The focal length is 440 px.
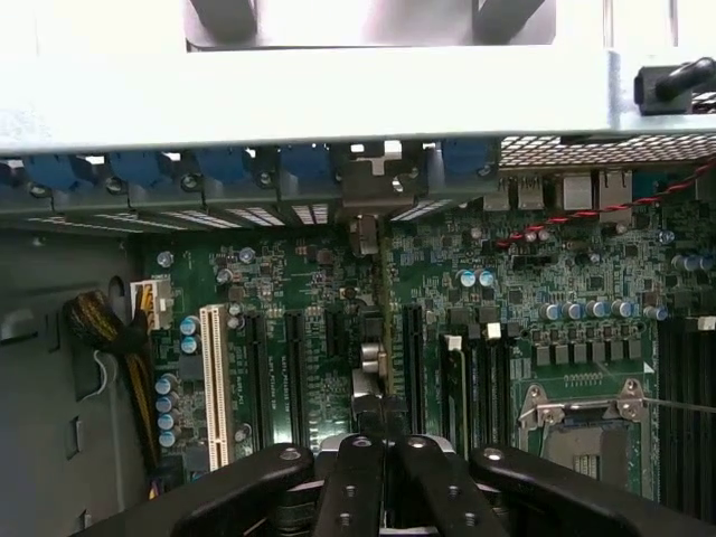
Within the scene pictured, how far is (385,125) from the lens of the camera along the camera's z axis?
0.08 meters

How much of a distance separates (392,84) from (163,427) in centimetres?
20.8

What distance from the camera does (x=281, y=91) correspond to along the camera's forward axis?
0.263ft

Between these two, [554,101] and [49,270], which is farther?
[49,270]

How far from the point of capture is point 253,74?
0.261 feet

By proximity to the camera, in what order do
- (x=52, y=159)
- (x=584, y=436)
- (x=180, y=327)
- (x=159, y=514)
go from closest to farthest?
(x=159, y=514)
(x=52, y=159)
(x=180, y=327)
(x=584, y=436)

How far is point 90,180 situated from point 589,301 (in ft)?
0.78

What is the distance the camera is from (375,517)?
7.5cm

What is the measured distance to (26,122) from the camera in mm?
77

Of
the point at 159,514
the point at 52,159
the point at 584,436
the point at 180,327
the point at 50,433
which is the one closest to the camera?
the point at 159,514

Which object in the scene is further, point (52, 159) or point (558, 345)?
point (558, 345)

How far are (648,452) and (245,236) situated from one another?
0.835 feet

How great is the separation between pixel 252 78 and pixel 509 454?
0.10 meters

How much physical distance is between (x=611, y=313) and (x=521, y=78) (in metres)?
0.20

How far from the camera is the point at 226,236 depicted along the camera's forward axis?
229 mm

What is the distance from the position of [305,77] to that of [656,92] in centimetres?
6.8

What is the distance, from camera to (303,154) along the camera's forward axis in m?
0.11

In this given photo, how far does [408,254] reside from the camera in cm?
23.5

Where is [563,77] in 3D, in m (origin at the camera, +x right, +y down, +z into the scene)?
(0.040, -0.038, 0.084)

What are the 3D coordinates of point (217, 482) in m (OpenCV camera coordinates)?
(-0.028, 0.042, 0.089)

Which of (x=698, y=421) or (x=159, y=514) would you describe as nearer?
(x=159, y=514)

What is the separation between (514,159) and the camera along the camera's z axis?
18.7cm

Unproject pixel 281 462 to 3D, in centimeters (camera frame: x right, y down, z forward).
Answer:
(-1.7, 4.2, 9.7)
